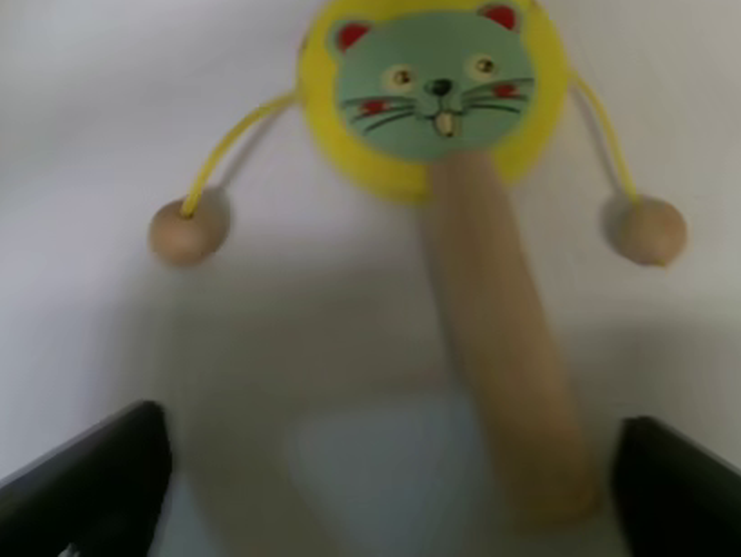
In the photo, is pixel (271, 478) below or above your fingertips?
In the photo, pixel (271, 478) is below the fingertips.
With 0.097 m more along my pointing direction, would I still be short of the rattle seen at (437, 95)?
No
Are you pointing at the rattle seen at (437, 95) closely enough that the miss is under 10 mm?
No
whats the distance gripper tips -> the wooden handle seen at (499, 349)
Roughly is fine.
My estimate: 2 cm.
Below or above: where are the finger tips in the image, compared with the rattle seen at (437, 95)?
The finger tips appear below the rattle seen at (437, 95) in the image.
